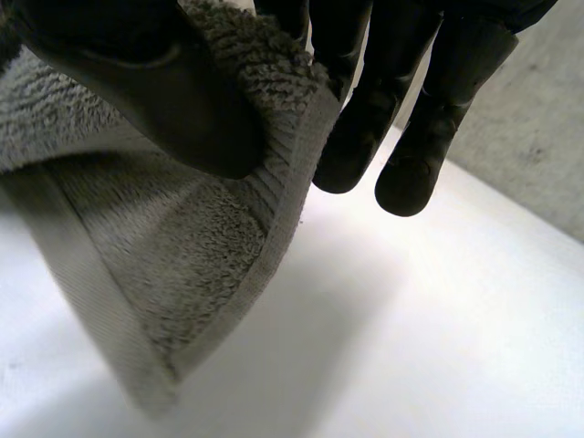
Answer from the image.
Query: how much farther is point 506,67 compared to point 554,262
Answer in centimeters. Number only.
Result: 10.9
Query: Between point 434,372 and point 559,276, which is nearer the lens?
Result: point 434,372
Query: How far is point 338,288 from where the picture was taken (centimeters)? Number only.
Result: 26.9
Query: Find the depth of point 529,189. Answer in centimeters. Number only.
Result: 53.3
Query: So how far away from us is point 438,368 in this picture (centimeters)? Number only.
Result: 24.0
